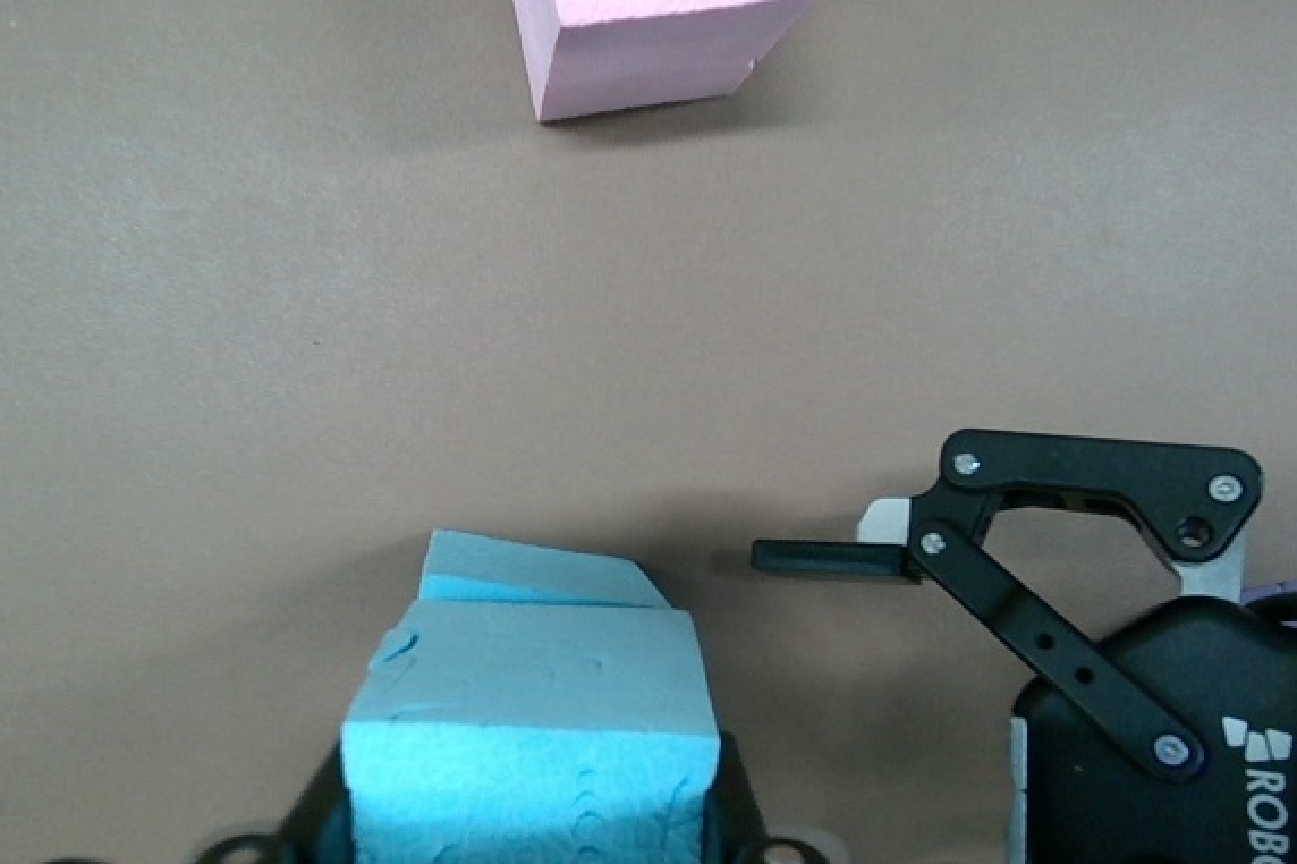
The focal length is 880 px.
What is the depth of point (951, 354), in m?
0.265
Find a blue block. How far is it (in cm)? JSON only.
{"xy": [531, 747], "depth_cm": 13.1}
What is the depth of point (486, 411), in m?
0.248
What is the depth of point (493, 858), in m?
0.134
